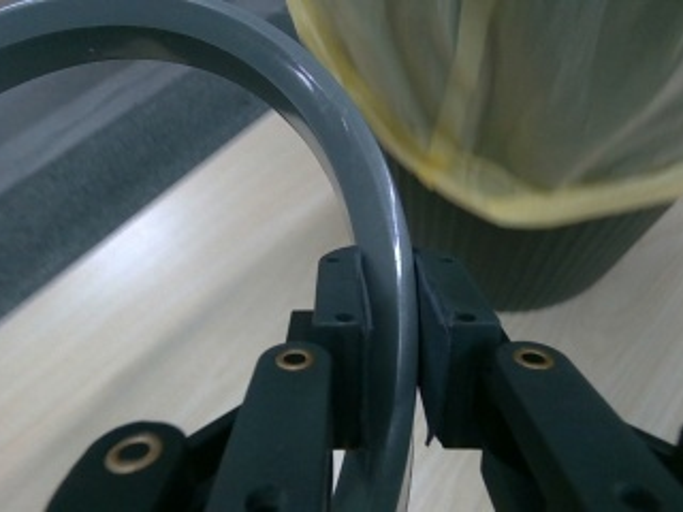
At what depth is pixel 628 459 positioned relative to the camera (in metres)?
0.051

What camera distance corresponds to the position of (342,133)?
0.106m

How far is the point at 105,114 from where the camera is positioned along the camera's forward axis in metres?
1.506

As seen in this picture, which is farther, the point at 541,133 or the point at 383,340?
the point at 541,133

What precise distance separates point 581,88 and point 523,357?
0.420 feet

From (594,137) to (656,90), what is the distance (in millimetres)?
25

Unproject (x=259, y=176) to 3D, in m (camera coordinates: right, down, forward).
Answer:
(-0.075, -0.073, 0.424)

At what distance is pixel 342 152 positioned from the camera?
0.105 m

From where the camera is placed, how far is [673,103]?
0.163 m

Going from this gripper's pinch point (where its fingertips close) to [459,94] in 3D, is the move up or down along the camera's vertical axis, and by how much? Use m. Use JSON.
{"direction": "up", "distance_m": 0.071}

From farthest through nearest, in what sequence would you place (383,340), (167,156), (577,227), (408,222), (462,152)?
(167,156) → (408,222) → (577,227) → (462,152) → (383,340)

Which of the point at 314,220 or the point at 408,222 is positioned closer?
the point at 408,222

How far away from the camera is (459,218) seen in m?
0.244

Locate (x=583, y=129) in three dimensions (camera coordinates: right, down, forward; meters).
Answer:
(0.091, -0.048, 0.172)

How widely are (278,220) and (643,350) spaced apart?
0.942ft

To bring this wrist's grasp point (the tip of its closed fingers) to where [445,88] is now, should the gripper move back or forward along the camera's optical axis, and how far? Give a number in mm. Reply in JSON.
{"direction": "forward", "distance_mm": 70}

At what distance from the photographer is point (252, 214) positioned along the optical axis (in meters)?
0.401

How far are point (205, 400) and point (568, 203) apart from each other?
0.256m

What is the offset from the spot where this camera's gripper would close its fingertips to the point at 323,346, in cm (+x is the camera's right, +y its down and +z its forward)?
(-1.5, 0.7, -3.7)

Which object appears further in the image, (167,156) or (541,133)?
(167,156)

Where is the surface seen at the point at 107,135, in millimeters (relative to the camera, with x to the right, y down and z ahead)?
(-727, -376, 1448)

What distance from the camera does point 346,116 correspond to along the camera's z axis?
107 mm

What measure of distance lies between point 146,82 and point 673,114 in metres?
1.700

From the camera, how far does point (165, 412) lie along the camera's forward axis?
0.317 m

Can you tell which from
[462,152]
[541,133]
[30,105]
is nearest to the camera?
[541,133]

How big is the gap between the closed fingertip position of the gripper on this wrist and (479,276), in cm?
19.0

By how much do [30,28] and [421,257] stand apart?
128mm
